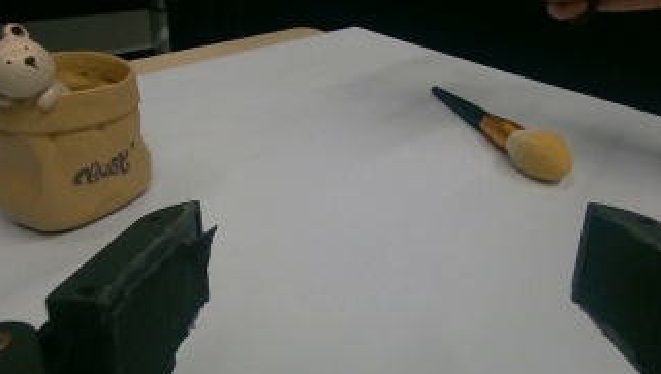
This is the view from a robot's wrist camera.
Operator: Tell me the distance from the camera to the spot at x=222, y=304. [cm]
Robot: 22.3
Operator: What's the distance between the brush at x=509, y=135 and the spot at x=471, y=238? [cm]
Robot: 14.3
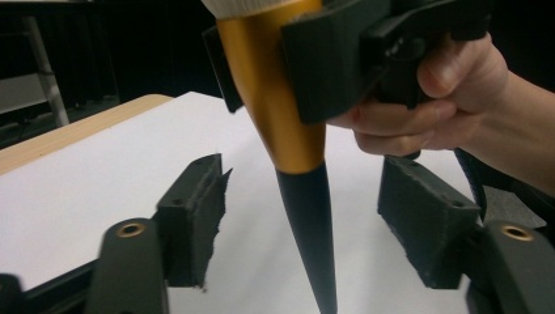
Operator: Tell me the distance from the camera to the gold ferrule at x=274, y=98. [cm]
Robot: 5.8
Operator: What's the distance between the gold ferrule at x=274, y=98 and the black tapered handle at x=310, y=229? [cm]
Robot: 4.2
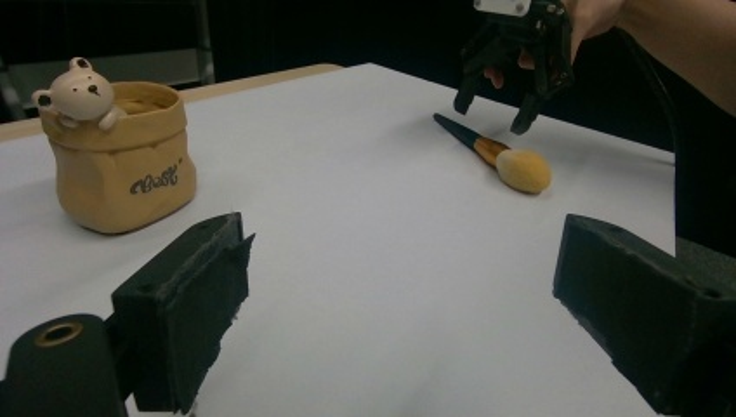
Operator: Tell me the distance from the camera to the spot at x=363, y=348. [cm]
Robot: 20.0
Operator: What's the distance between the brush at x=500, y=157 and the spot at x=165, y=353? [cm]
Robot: 35.9
